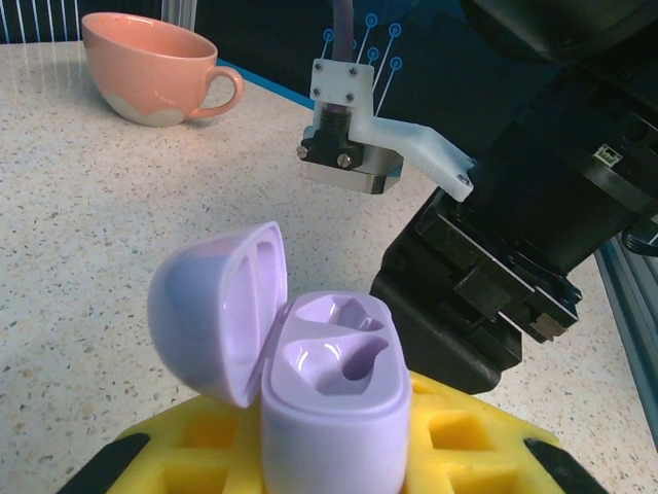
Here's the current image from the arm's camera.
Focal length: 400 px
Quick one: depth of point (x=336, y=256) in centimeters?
Maybe 32.1 cm.
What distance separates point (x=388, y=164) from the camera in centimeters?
I'd estimate 16.9 cm.
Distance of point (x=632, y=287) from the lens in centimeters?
It's roughly 43.5 cm from the lens.
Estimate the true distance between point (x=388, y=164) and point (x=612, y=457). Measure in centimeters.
It comes to 23.3 cm.
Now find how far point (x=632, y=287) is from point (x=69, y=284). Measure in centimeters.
Close to 52.6 cm.
